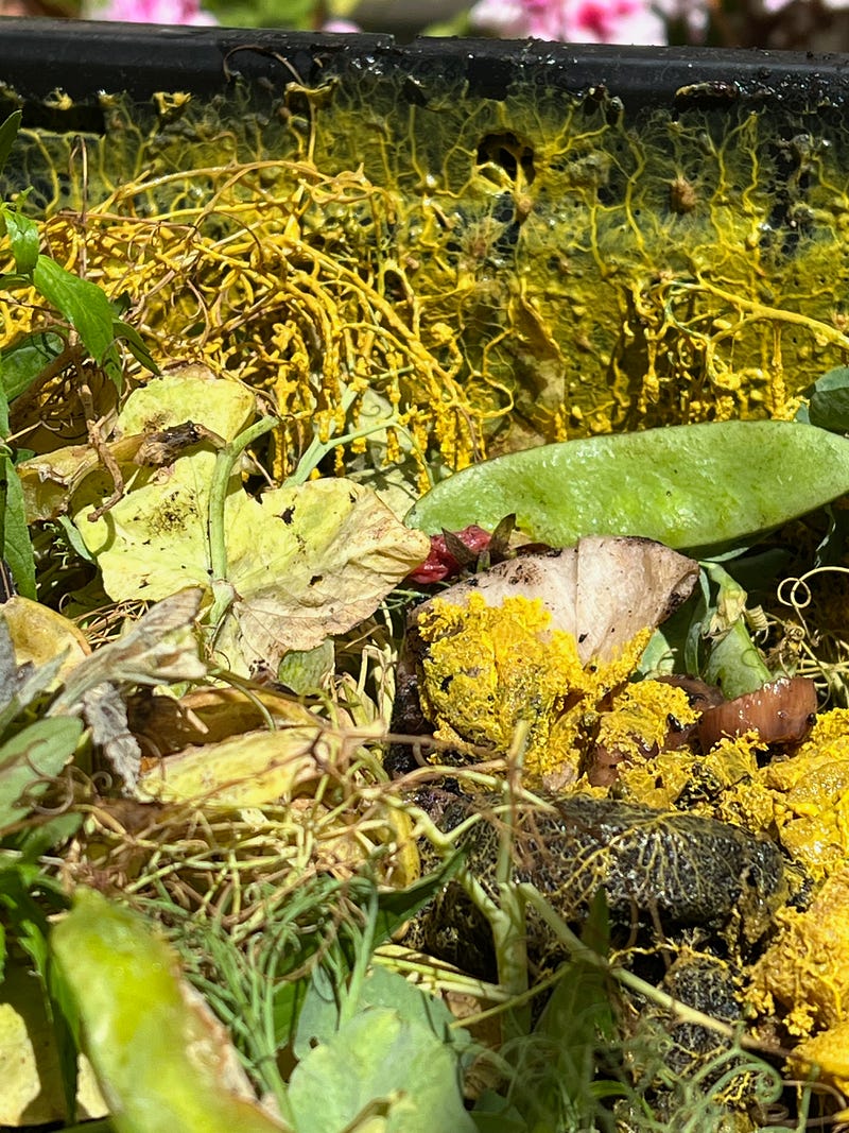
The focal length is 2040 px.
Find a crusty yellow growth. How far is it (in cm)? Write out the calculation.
Pixel: (512, 680)
Endpoints: (426, 650), (593, 707)
Apparent span = √((593 − 426)² + (707 − 650)²) = 176 px
True span ≈ 3.1 cm
Depth = focal length × true span ÷ apparent span = 2040 × 3.1 ÷ 176 = 35.9 cm
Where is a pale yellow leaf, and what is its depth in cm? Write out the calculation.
Pixel: (311, 565)
Endpoints: (219, 640), (388, 509)
Apparent span = √((388 − 219)² + (640 − 509)²) = 214 px
True span ≈ 3.8 cm
Depth = focal length × true span ÷ apparent span = 2040 × 3.8 ÷ 214 = 36.2 cm
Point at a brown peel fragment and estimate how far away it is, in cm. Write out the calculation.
Pixel: (592, 589)
Endpoints: (418, 607), (694, 585)
Apparent span = √((694 − 418)² + (607 − 585)²) = 277 px
True span ≈ 5.1 cm
Depth = focal length × true span ÷ apparent span = 2040 × 5.1 ÷ 277 = 37.6 cm
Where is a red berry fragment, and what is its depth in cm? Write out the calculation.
Pixel: (451, 554)
Endpoints: (411, 581), (488, 531)
Apparent span = √((488 − 411)² + (581 − 531)²) = 92 px
True span ≈ 1.7 cm
Depth = focal length × true span ÷ apparent span = 2040 × 1.7 ÷ 92 = 37.7 cm
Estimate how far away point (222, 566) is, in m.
0.37
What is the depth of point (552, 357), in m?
0.43
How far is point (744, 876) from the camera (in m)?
0.32
